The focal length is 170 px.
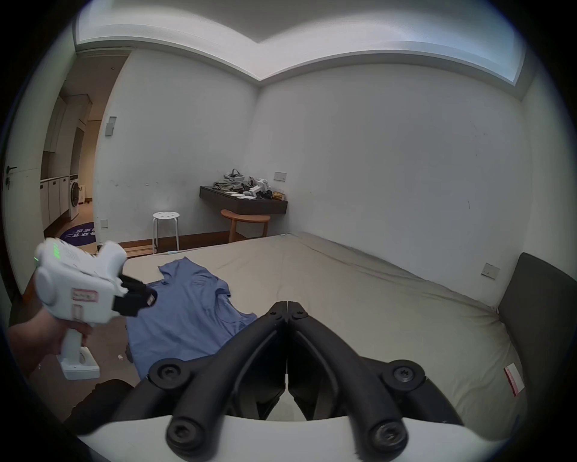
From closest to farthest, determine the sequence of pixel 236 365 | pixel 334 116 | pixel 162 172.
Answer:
pixel 236 365, pixel 334 116, pixel 162 172

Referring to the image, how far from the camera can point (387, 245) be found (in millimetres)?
1201

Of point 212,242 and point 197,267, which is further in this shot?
point 212,242

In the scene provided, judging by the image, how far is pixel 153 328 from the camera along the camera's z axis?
34.1 cm

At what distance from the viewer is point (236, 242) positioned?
1095 millimetres

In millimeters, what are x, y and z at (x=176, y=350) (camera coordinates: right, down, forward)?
(-293, 312, 310)

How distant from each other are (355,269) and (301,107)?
172.8cm

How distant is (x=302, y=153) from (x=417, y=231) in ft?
4.242

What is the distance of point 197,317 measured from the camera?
0.446m

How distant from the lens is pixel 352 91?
3.915 feet

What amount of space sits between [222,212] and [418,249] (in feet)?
5.286

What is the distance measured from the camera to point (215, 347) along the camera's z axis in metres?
0.363

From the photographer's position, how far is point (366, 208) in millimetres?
1289

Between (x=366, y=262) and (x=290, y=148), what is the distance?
1377 mm

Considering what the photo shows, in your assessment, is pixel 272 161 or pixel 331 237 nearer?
pixel 331 237

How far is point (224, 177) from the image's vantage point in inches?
77.35

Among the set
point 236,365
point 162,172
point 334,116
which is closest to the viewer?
point 236,365

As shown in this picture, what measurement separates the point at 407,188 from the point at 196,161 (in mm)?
2203

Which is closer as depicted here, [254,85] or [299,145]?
[299,145]

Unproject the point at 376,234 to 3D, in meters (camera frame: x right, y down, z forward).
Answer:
(0.704, 0.025, 1.253)

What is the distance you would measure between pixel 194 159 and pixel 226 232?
1135 mm

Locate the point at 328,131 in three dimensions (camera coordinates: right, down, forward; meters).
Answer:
(0.379, -0.948, 1.424)

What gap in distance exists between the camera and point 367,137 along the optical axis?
3.954ft
